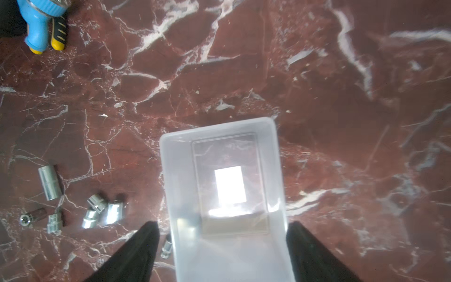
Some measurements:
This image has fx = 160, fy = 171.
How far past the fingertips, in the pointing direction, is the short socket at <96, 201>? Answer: 103 mm
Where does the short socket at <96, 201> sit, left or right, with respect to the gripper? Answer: left
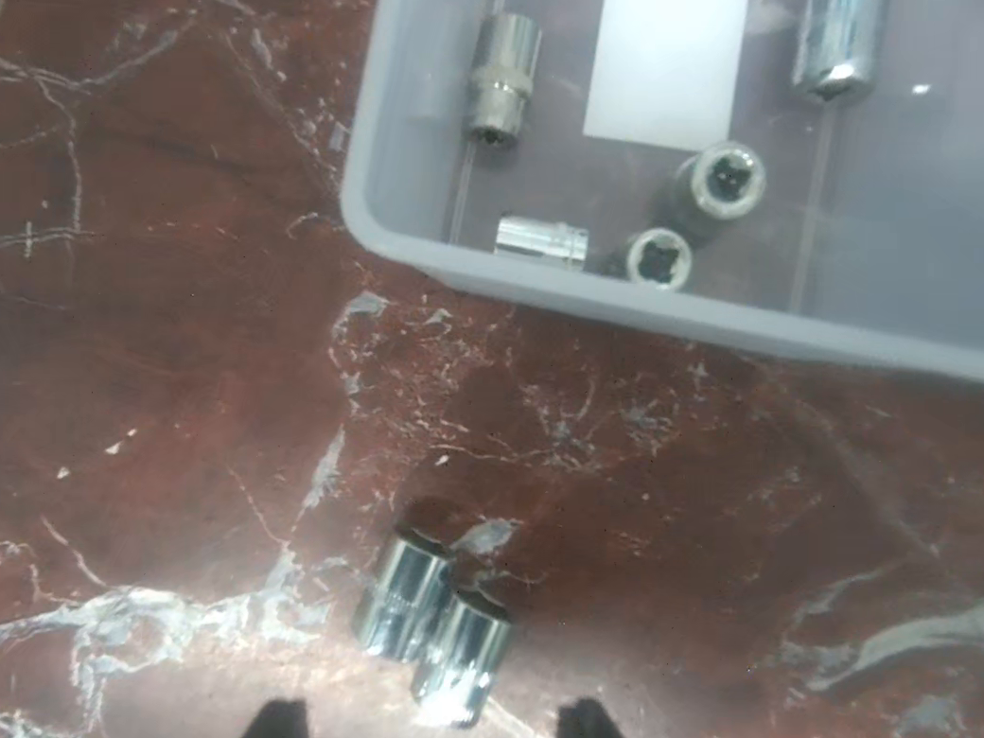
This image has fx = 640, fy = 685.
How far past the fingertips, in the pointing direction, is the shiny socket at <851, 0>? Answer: 103 mm
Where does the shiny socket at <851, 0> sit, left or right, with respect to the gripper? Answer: right
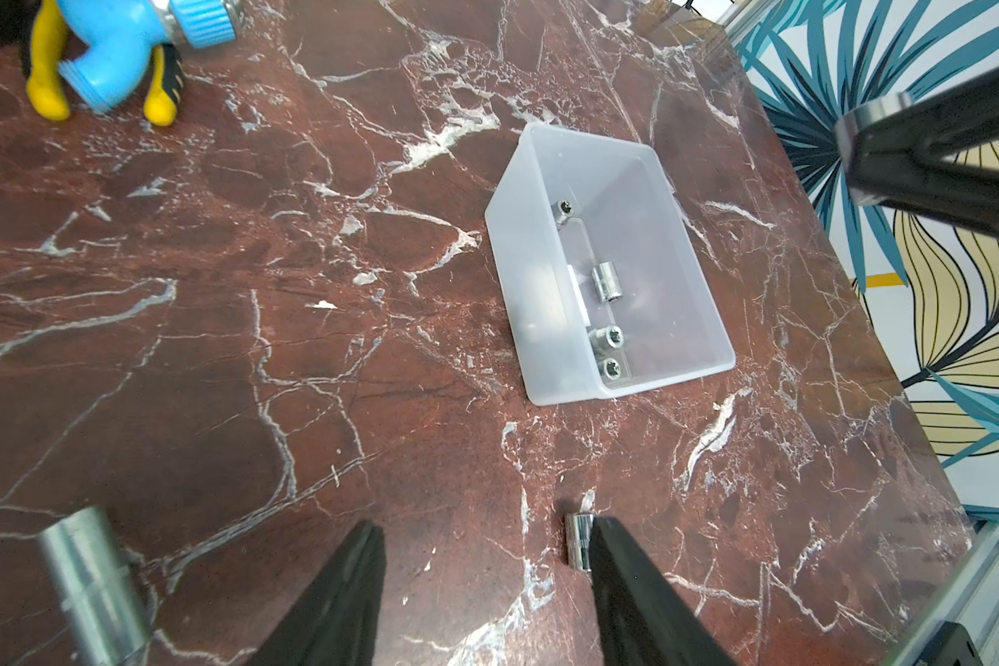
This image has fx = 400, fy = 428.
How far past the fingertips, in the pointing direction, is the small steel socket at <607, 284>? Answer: 202 mm
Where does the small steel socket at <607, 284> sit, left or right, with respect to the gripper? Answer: right
